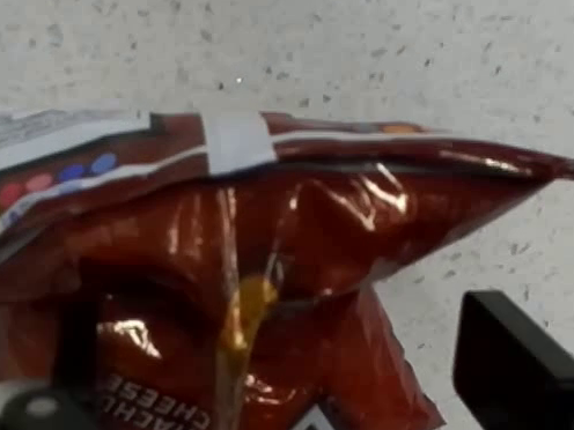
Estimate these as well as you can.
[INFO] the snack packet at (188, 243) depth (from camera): 15.1 cm
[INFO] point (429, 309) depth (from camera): 26.1 cm
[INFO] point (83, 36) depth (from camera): 20.8 cm
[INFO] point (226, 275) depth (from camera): 15.4 cm
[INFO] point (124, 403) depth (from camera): 15.9 cm
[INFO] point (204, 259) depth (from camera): 15.2 cm
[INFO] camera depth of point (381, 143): 16.0 cm
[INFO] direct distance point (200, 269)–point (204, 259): 0.2 cm
